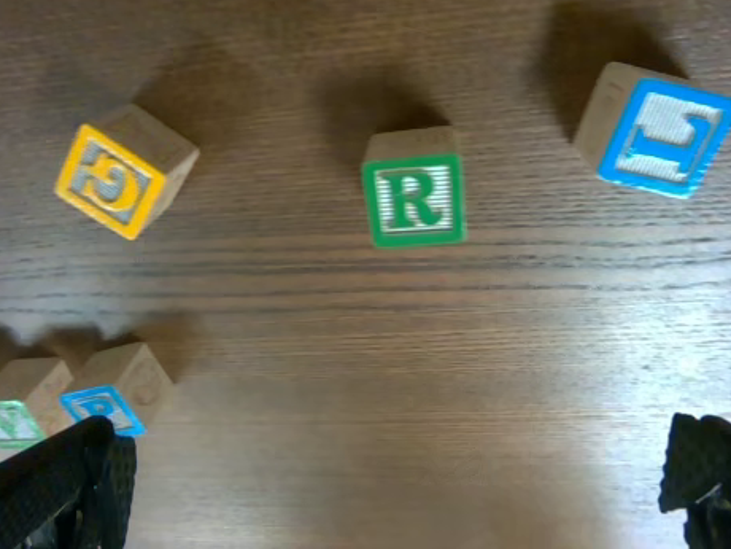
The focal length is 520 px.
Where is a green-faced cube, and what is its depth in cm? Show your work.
Position in the image: (413, 183)
Edge pixels: (408, 131), (419, 245)
Apparent size = sqrt((419 - 408)^2 + (245 - 131)^2) = 115 px
Physical size: about 3.9 cm
Depth = focal length * physical size / apparent size = 520 * 3.9 / 115 = 17.6 cm
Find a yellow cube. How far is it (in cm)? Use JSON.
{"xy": [131, 159], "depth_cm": 16.6}
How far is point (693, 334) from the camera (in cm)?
21.4
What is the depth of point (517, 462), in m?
0.26
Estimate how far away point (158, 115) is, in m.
0.19
